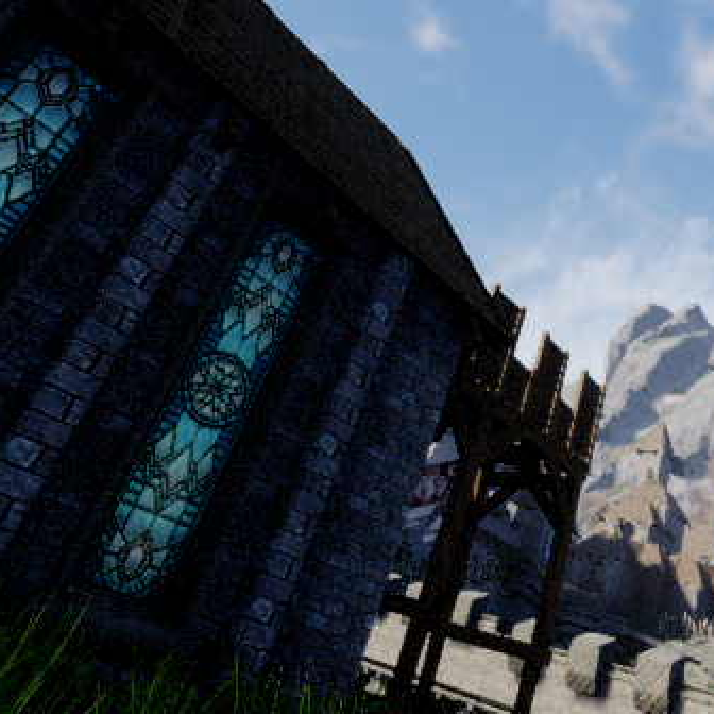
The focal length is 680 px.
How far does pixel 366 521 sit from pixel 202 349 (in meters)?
3.29

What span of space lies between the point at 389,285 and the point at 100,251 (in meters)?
3.70

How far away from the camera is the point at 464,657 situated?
32018 mm

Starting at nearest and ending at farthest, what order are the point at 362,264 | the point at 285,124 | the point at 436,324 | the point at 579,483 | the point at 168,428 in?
the point at 168,428 < the point at 285,124 < the point at 362,264 < the point at 436,324 < the point at 579,483

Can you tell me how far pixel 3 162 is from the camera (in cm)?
703

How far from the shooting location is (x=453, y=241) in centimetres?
1163

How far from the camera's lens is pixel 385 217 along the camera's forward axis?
31.5 feet

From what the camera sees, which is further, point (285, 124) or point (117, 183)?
point (285, 124)

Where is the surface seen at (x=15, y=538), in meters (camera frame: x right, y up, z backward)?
(-2.93, -1.57, -6.78)

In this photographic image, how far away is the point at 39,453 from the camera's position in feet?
22.0

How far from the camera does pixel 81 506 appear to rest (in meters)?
7.13

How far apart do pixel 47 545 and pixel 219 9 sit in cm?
680

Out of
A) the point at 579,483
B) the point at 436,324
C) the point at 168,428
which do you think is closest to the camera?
the point at 168,428

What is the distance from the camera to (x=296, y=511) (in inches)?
329

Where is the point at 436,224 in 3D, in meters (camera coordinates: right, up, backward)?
(1.41, 2.29, -11.38)

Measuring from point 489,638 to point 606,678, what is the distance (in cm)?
1446

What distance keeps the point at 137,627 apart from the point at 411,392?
4.64 meters

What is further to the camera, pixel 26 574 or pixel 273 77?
pixel 273 77

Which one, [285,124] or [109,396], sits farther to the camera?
[285,124]

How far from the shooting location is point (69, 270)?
7129 millimetres

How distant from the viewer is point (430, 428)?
10430 mm

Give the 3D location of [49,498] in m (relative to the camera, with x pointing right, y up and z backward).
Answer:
(-2.74, -1.26, -6.96)

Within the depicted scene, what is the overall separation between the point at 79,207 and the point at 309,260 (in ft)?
9.70
